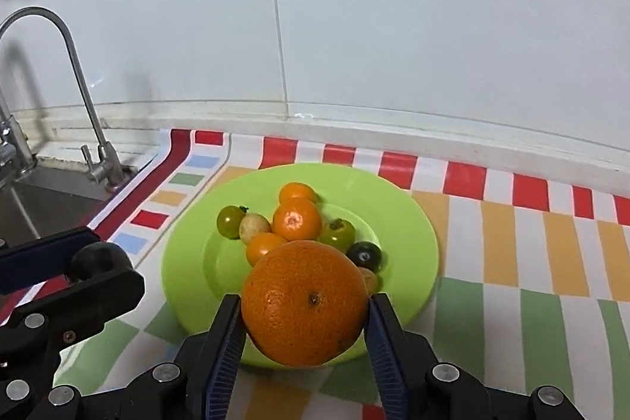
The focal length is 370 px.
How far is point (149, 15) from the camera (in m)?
0.376
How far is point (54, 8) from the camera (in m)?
0.398
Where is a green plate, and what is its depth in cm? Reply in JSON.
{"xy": [202, 264], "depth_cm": 28.4}
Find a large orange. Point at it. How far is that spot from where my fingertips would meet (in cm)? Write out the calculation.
Where the fingertips would meet: pixel (308, 306), depth ≈ 12.9 cm
Large orange: pixel (304, 299), depth ≈ 10.0 cm
Ahead = object depth − fingertip depth = 10.0 − 12.9 = -2.9 cm
Right of the fingertips ≈ -0.1 cm
Down from the fingertips ≈ -1.0 cm
Distance = √(ahead² + right² + down²) = √((-2.9)² + (-0.1)² + (-1.0)²) = 3.1 cm
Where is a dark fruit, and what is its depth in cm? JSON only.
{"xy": [363, 254], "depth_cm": 26.0}
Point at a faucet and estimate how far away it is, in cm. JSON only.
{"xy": [110, 168], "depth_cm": 41.6}
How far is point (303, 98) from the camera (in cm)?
39.4
